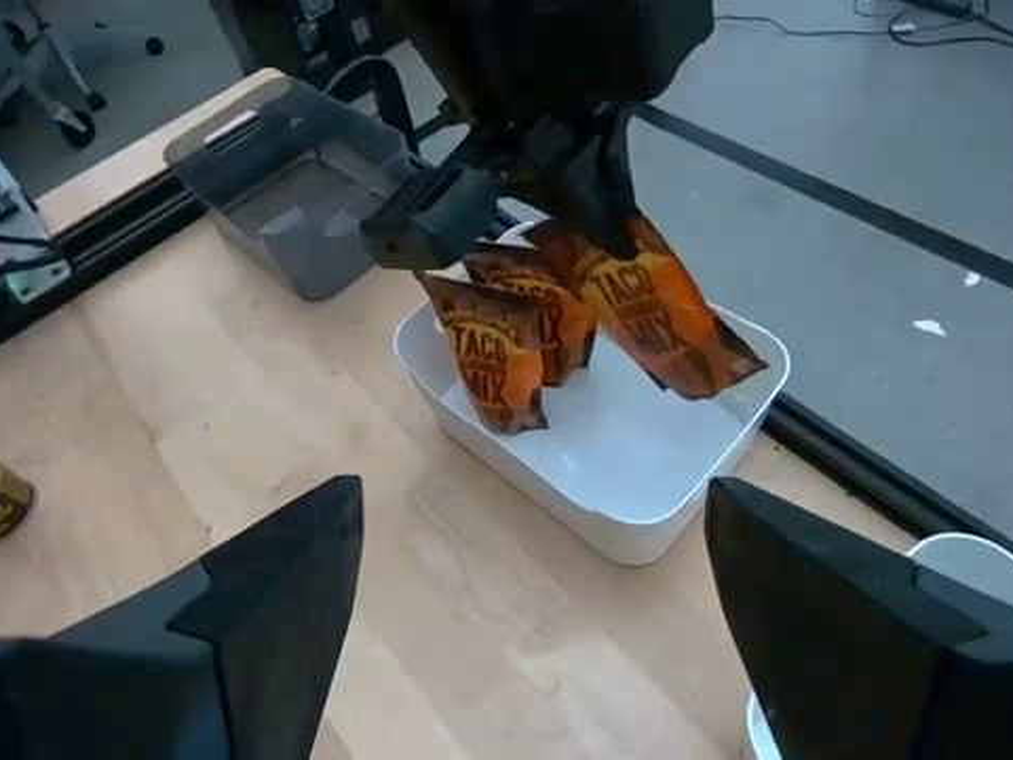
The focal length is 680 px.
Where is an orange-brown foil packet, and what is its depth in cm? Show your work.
Location: (642, 296)
Edges: (607, 333), (684, 267)
Span in the image = √((684 − 607)² + (333 − 267)²) = 101 px
True span ≈ 5.1 cm
Distance from the camera = focal length × true span ÷ span in the image = 680 × 5.1 ÷ 101 = 34.3 cm
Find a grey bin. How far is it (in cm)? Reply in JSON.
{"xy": [290, 165], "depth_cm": 66.7}
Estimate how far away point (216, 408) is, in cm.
50.9
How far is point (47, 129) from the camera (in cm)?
254.1
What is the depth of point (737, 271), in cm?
158.1
